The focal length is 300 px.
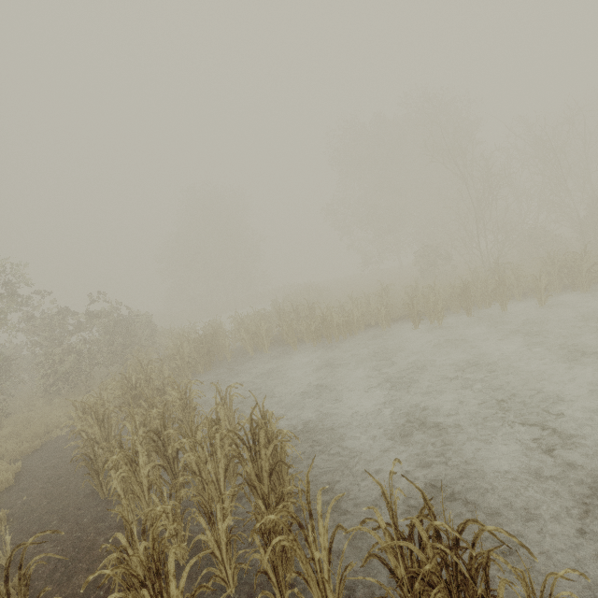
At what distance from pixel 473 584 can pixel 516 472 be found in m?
3.18

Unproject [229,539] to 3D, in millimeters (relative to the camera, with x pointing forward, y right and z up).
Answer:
(3648, -849, -2936)

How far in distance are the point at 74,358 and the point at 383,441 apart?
1474 cm

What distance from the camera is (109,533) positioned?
17.4 ft

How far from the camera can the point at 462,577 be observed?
2453 millimetres

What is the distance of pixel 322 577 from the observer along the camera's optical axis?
284cm

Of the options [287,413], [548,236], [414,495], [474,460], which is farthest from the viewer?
[548,236]

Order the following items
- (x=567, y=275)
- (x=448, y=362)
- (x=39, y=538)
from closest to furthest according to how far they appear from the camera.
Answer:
(x=39, y=538), (x=448, y=362), (x=567, y=275)

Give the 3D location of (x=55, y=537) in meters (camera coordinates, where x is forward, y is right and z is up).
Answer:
(5.51, -4.49, -4.40)

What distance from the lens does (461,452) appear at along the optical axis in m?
5.38

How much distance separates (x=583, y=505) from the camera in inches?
156

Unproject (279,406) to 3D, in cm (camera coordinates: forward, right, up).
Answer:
(880, -56, -318)

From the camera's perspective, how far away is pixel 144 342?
1775 centimetres

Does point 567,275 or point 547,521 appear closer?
point 547,521

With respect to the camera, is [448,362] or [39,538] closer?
[39,538]

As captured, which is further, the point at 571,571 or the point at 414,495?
the point at 414,495

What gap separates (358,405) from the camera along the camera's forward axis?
7836 millimetres

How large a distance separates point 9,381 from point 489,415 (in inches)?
836

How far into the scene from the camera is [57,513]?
20.4 feet

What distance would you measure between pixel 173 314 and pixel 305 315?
26.2m

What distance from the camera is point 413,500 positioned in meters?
4.61

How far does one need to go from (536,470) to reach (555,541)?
1246 mm
